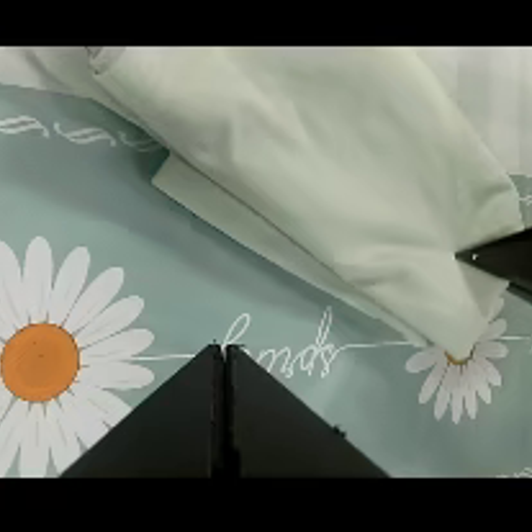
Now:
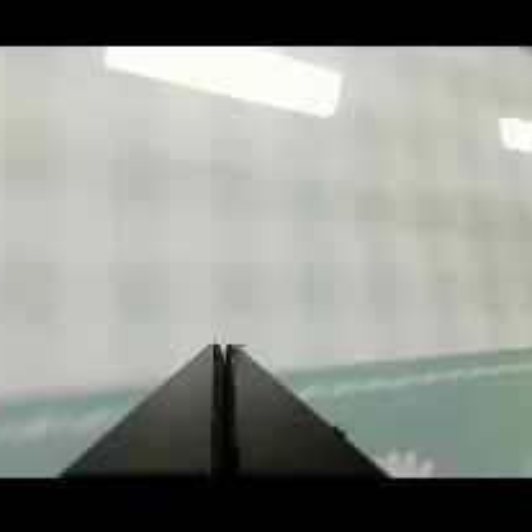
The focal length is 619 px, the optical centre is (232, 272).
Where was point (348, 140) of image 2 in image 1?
out of view
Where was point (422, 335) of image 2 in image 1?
[500, 150]
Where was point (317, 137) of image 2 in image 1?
out of view
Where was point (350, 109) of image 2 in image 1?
out of view
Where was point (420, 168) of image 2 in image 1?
out of view
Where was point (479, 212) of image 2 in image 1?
out of view
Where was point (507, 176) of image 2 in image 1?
out of view
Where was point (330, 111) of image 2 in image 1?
out of view
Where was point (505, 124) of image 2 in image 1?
out of view
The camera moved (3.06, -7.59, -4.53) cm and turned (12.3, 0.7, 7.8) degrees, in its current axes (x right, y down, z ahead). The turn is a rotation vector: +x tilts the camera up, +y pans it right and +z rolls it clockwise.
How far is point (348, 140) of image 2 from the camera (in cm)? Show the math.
In image 1: out of view, so can't triangulate
Depth ≈ 56.6 cm
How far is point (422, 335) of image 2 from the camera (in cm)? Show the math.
In image 1: (500, 150)
Lens distortion: small
Without the rotation = (500, 150) rotated by (-12.3, -0.7, -7.8) degrees = (475, 251)
Parallax in y = 251 - 335 = -84 px
Pixels from centre = 251 - 272 = -21 px
Depth = (focal length × move down - pixels from centre × move ahead) / parallax = (619 × (-7.59) - (-21) × (-4.53)) / (-84) = (-4698.21 - 95.13) / (-84) = -4793.34 / (-84) = 57.1 cm
